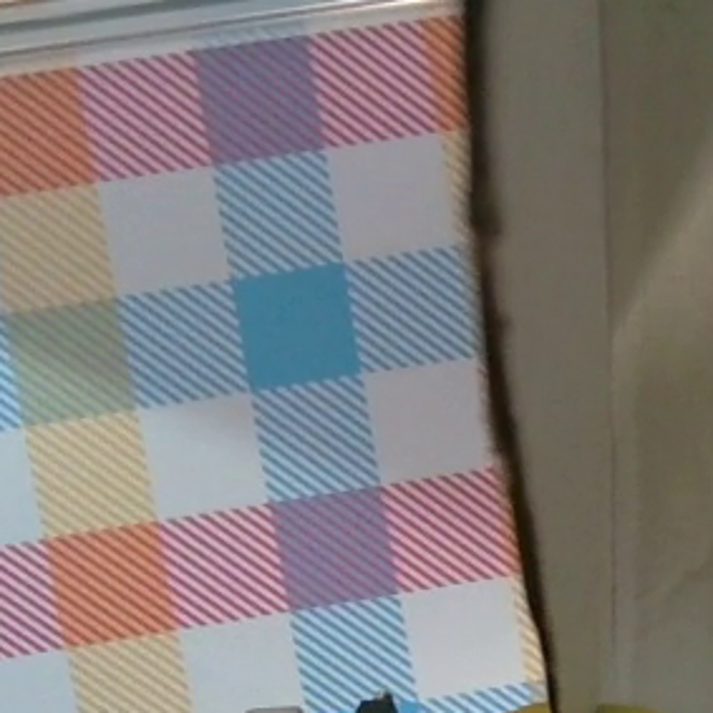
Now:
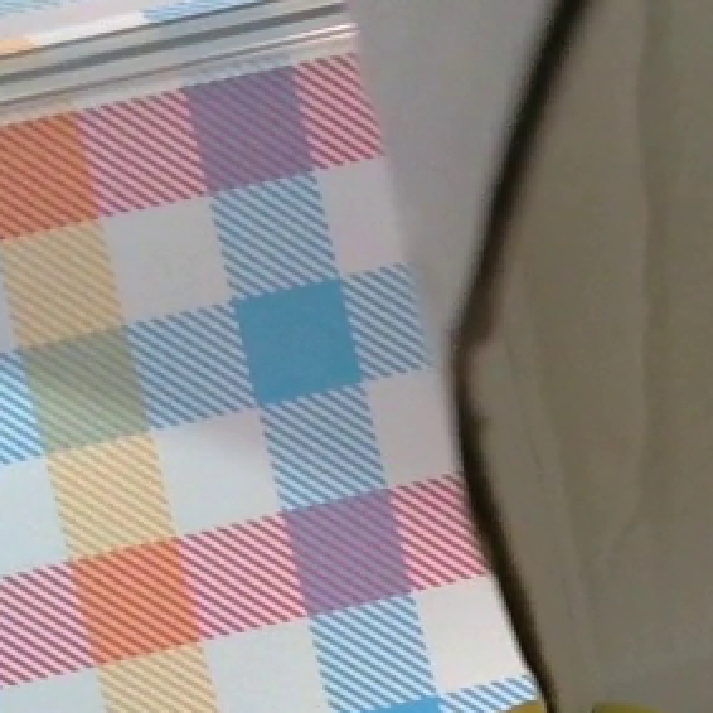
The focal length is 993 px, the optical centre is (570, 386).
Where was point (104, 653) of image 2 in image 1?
[76, 636]
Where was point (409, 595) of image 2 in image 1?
[395, 597]
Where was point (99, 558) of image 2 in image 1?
[76, 537]
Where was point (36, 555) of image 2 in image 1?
[10, 531]
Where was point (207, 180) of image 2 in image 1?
[212, 150]
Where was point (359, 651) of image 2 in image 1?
[340, 650]
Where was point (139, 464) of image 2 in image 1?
[123, 444]
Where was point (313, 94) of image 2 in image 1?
[328, 67]
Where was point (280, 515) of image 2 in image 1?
[267, 506]
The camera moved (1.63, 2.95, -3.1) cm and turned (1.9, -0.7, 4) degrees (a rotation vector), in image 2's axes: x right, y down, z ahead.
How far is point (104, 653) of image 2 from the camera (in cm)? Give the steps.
Match in image 1: (76, 636)
Lens distortion: small
With the camera's turn undone = (76, 636) rotated by (-1.9, 0.7, -4) degrees = (106, 703)
Parallax in y = 703 - 653 = 50 px
Pixels from centre = 703 - 386 = 317 px
Depth = (focal length × move down - pixels from centre × move ahead) / parallax = (993 × 2.95 - 317 × (-3.1)) / 50 = (2929.35 - (-982.7)) / 50 = 3912.05 / 50 = 78.2 cm
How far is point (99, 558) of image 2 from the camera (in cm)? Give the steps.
Match in image 1: (76, 537)
Lens distortion: small
With the camera's turn undone = (76, 537) rotated by (-1.9, 0.7, -4) degrees = (101, 604)
Parallax in y = 604 - 558 = 46 px
Pixels from centre = 604 - 386 = 218 px
Depth = (focal length × move down - pixels from centre × move ahead) / parallax = (993 × 2.95 - 218 × (-3.1)) / 46 = (2929.35 - (-675.8)) / 46 = 3605.15 / 46 = 78.4 cm
